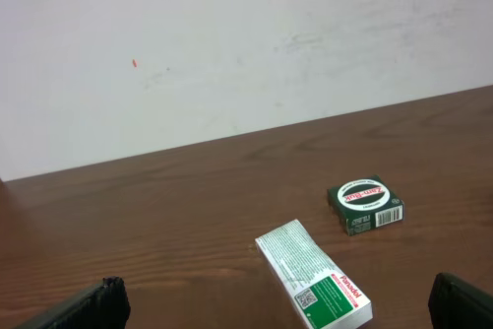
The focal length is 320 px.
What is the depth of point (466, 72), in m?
0.570
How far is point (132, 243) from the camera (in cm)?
40.0
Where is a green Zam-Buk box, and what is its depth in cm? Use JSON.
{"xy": [368, 206], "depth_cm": 33.5}
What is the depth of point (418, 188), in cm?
38.1
